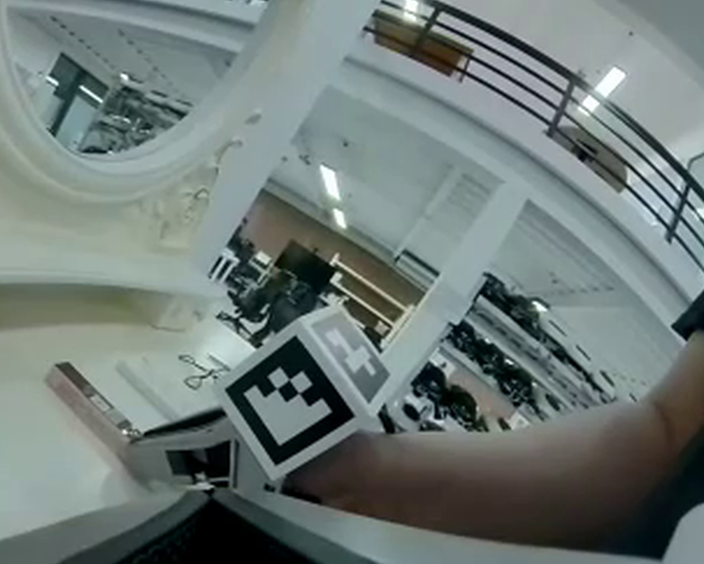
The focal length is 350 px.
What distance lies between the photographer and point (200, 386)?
0.436 metres

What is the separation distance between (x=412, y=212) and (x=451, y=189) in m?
1.110

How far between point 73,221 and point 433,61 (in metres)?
3.374

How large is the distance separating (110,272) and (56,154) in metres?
0.146

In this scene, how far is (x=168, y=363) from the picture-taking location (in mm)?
429

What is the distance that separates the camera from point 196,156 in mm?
523

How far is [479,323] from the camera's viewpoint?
2947 mm

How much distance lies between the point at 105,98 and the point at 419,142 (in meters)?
3.457

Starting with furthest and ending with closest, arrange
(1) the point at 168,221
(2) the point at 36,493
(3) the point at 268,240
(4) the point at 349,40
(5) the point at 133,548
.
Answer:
1. (3) the point at 268,240
2. (4) the point at 349,40
3. (1) the point at 168,221
4. (2) the point at 36,493
5. (5) the point at 133,548

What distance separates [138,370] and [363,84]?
3.024 meters

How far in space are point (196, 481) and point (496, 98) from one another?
3.255m

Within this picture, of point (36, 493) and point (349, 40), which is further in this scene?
point (349, 40)

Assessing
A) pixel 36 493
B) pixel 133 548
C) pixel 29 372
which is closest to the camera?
pixel 133 548

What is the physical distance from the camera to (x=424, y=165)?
139.55 inches

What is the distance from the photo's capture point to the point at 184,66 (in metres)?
3.204

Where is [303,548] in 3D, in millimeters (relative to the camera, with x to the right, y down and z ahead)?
(-6, 60, 68)

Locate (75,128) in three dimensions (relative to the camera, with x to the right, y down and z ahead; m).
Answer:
(-3.062, -2.012, 3.175)

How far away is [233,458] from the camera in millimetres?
184

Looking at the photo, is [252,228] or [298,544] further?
[252,228]

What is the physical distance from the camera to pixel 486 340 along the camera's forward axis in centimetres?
294.2

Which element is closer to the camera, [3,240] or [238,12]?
[3,240]

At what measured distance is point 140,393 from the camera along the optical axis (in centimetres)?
31.6

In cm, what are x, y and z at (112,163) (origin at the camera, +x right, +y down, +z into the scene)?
(-29.7, -17.0, 38.1)
